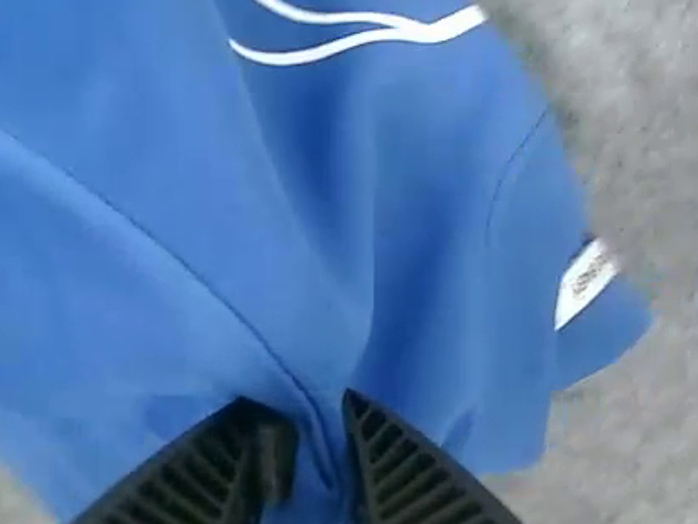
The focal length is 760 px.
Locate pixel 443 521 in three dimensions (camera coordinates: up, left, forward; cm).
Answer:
(-3.3, -1.2, 9.7)

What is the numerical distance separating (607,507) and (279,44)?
183mm

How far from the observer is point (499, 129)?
199 mm

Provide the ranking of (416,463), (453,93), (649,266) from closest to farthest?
(416,463) < (453,93) < (649,266)

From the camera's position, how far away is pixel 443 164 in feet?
0.638

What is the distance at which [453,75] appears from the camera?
197mm

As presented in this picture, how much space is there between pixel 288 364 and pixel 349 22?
0.102m

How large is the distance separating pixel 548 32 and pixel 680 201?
0.218 feet

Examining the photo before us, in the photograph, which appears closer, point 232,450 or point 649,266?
point 232,450

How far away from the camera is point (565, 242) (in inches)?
8.30

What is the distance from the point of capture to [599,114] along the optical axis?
0.740 ft

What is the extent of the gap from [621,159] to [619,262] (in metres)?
0.032

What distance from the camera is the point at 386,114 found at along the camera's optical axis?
0.189 meters

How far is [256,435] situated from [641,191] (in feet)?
0.530

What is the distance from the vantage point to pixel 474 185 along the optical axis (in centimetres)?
19.6

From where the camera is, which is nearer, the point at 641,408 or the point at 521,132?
the point at 521,132

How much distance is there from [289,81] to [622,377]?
0.143 metres

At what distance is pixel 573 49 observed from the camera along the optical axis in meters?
0.221

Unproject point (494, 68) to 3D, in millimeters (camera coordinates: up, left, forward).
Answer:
(50, -38, 200)

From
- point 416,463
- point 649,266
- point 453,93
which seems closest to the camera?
point 416,463

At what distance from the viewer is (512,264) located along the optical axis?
203mm

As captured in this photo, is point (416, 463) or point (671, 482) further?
point (671, 482)

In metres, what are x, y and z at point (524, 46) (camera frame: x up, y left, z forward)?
(0.062, -0.050, 0.219)
